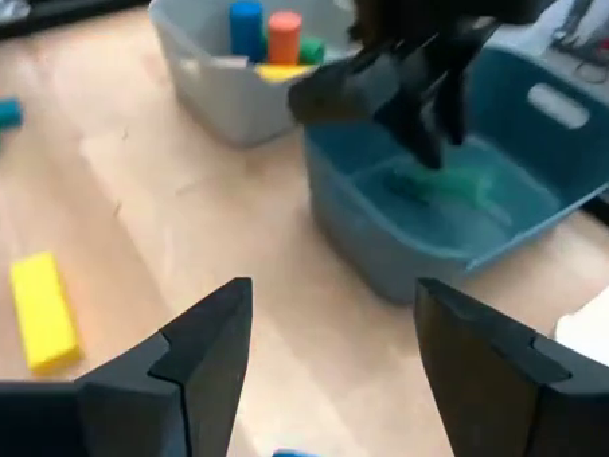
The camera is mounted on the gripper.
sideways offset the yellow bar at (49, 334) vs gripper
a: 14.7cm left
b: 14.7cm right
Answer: a
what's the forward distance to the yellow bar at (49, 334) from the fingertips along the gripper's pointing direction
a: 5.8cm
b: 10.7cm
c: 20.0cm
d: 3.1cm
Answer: b
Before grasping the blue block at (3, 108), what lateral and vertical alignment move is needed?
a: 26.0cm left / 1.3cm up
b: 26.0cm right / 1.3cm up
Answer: a
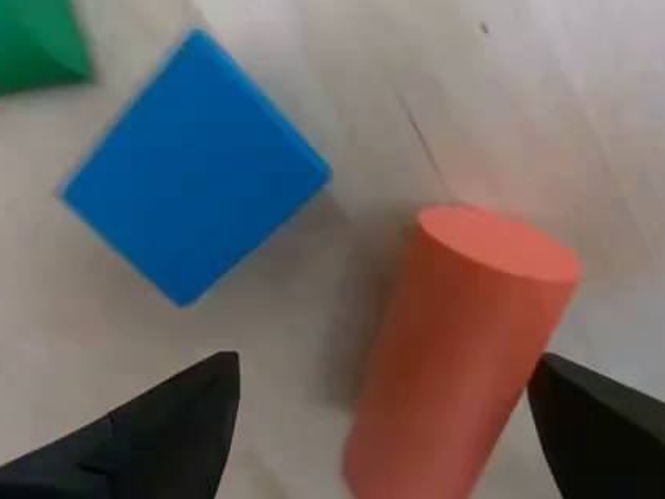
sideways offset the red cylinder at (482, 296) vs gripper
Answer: 1.1cm right
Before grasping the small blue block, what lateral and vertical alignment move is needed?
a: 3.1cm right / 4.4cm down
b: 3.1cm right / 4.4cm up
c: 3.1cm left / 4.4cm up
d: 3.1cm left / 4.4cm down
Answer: c
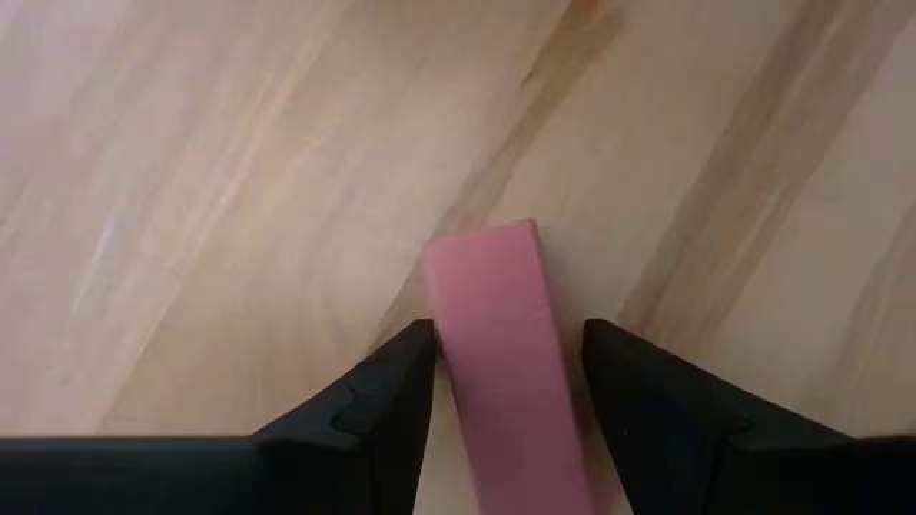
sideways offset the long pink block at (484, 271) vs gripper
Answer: 0.6cm left
